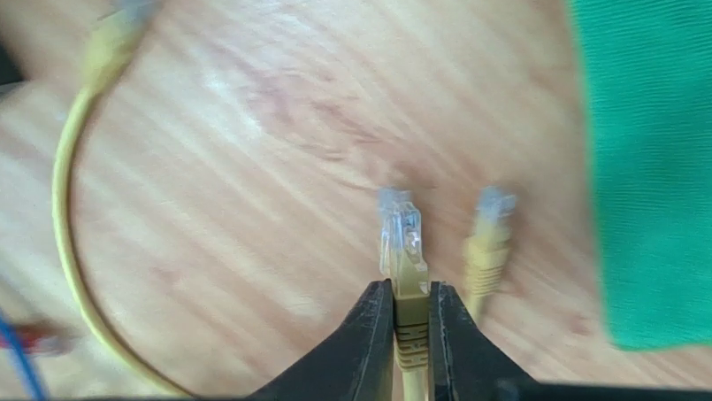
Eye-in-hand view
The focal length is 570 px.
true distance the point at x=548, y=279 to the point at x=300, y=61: 5 inches
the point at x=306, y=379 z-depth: 3 inches
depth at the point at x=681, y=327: 8 inches
